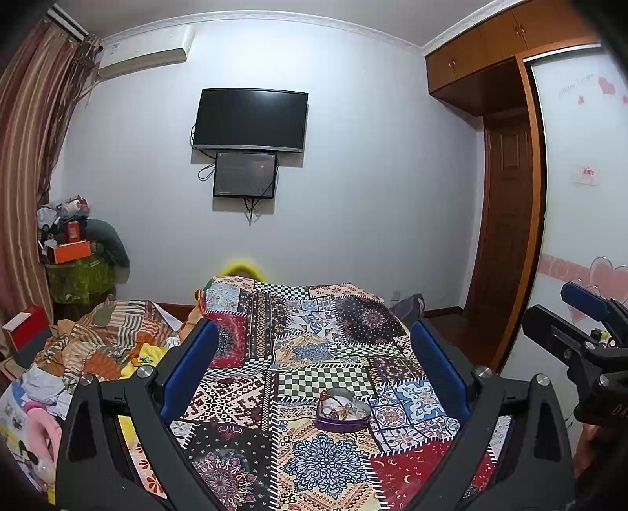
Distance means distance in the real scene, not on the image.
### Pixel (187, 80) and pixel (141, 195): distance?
3.0 feet

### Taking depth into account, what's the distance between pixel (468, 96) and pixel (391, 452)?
7.6 feet

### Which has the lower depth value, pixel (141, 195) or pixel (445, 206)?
Pixel (141, 195)

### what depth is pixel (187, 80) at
4.0 feet

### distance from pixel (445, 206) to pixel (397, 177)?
1.9 feet

